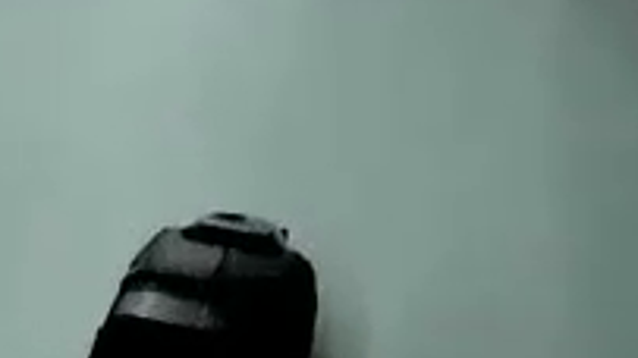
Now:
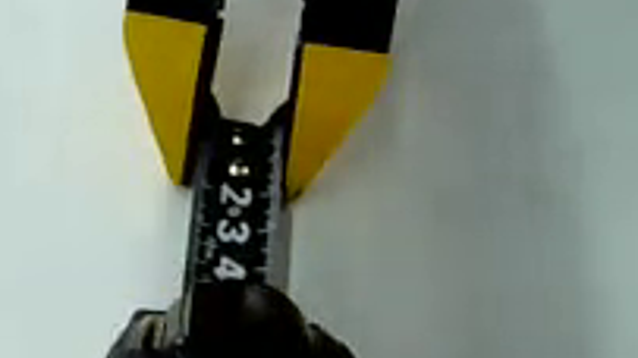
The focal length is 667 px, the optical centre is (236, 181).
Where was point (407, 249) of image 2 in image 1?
[380, 235]
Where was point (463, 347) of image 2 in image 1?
[420, 311]
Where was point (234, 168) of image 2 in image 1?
moved
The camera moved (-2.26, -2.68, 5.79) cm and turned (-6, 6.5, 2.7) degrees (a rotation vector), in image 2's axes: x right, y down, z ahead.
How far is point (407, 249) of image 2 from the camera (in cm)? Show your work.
Match in image 1: (380, 235)
Lens distortion: small
Corrected for the turn = (380, 235) rotated by (6, -6.5, -2.7) degrees = (303, 160)
Disparity in x = 303 − 407 = -104 px
Pixels from centre = 303 − 236 = 67 px
Depth = (focal length × move right − pixels from centre × move ahead) ÷ disparity = (667 × (-2.26) − 67 × 5.79) ÷ (-104) = (-1507.42 − 387.93) ÷ (-104) = -1895.35 ÷ (-104) = 18.2 cm
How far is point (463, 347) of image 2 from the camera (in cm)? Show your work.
Match in image 1: (420, 311)
Lens distortion: too large to triangulate
Estimated depth ≈ 17.1 cm
